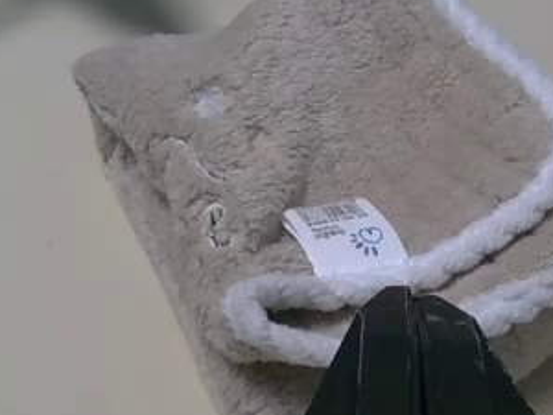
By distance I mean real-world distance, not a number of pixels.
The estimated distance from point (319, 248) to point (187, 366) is 6 centimetres.
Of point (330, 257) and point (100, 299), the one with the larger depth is point (100, 299).
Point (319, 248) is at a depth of 18 centimetres.
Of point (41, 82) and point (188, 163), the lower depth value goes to point (188, 163).
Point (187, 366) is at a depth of 21 centimetres.
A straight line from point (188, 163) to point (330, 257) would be 5 centimetres long.
